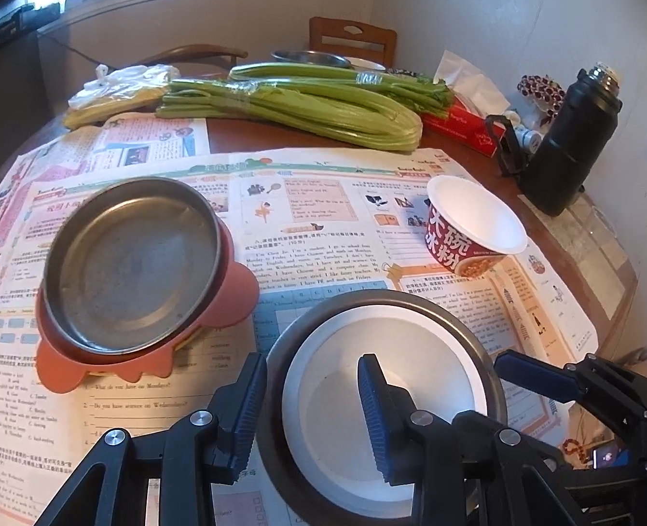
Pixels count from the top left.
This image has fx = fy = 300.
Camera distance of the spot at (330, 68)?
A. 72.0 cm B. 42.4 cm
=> B. 42.4 cm
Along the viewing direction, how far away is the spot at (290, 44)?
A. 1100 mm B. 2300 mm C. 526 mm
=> A. 1100 mm
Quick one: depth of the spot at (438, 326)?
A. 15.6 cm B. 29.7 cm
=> A. 15.6 cm
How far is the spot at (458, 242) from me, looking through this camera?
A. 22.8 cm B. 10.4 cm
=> A. 22.8 cm
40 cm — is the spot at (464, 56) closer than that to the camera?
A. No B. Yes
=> A. No
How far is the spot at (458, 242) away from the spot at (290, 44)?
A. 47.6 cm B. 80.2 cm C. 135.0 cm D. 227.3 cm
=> C. 135.0 cm
